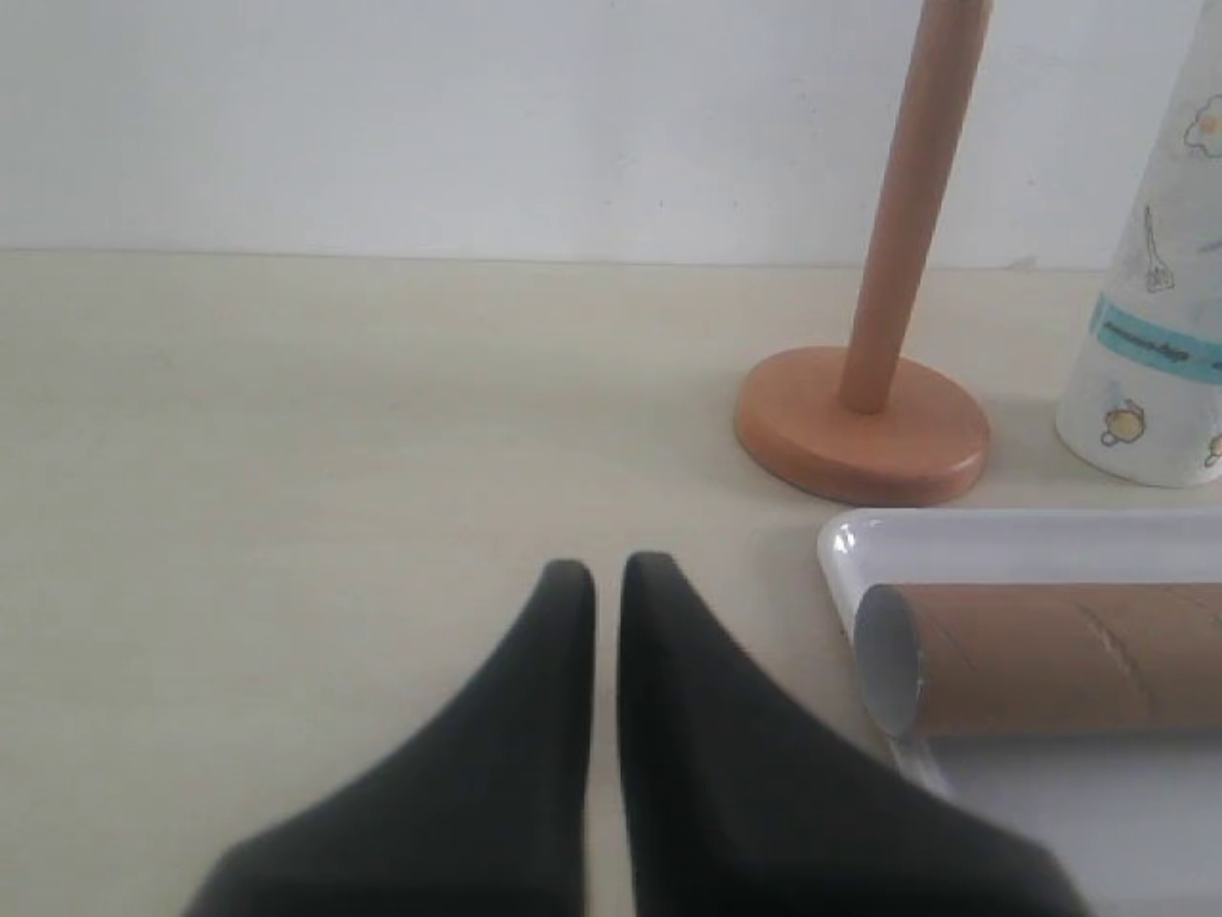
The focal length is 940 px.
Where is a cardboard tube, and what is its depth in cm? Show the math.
Location: (1110, 658)
Endpoints: (1037, 586), (1038, 735)
Apparent size = sqrt((1038 - 1037)^2 + (735 - 586)^2) = 149 px
True size: about 4.8 cm
Distance from the camera = focal length * true size / apparent size = 940 * 4.8 / 149 = 30.3 cm
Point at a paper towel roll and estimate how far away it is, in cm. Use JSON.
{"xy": [1138, 411], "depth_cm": 46.3}
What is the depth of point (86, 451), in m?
0.46
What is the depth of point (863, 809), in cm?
6.3
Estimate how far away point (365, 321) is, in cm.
59.3
